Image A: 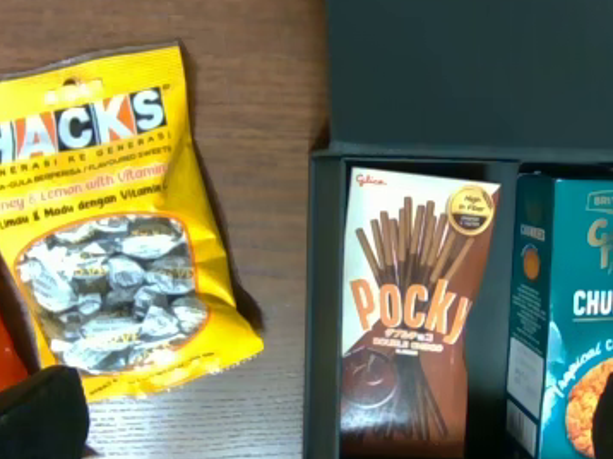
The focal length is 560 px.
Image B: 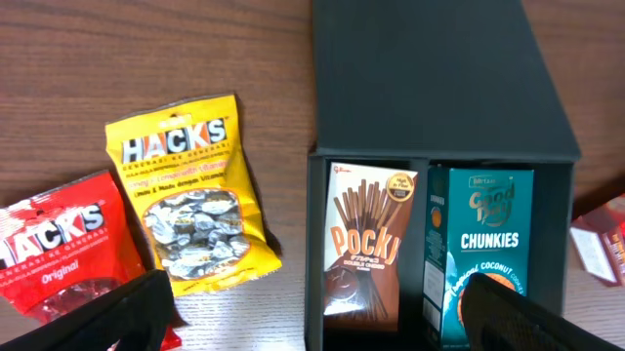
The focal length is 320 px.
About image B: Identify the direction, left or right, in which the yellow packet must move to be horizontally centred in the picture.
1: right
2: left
1
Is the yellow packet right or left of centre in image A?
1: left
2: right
1
